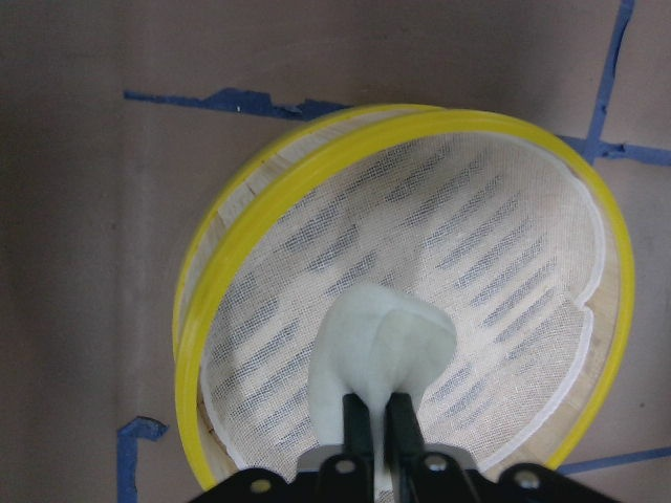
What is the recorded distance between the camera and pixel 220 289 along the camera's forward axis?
167mm

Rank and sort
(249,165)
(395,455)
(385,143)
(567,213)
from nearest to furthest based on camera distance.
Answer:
1. (395,455)
2. (385,143)
3. (249,165)
4. (567,213)

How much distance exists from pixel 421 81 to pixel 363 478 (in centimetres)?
18.7

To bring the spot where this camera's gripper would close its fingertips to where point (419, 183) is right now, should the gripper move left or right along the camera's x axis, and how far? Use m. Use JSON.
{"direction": "right", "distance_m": 0.025}

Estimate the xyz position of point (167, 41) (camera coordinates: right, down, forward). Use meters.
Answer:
(-0.069, -0.086, 0.196)

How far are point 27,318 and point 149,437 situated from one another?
0.279 feet

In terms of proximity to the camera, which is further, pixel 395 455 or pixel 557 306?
pixel 557 306

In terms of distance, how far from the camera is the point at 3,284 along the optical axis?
8.06 inches

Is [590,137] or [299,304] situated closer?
[299,304]

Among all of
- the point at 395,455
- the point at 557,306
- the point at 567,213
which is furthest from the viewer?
the point at 557,306

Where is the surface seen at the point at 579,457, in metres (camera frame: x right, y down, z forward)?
(0.184, 0.156, 0.370)

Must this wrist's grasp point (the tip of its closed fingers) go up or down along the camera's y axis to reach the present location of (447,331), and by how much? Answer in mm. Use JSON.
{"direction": "up", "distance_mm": 30}

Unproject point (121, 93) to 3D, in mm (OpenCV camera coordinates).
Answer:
(-88, -65, 197)

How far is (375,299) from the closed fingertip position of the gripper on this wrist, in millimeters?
42

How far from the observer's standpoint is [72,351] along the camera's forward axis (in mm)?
223

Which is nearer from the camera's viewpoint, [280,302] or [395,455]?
[395,455]

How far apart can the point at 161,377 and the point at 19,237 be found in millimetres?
91

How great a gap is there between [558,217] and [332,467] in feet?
0.600

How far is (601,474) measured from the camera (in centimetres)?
38.7

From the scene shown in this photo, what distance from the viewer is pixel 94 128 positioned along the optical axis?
0.648 feet

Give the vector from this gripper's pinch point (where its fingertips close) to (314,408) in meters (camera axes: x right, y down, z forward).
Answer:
(-0.021, -0.003, 0.010)

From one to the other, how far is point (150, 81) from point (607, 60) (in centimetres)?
23.8

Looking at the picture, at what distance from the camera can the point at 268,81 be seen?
21.3 cm

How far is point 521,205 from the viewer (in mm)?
237

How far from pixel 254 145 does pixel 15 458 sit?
0.187 meters

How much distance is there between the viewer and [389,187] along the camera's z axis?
21.7cm

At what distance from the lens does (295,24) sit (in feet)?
0.687
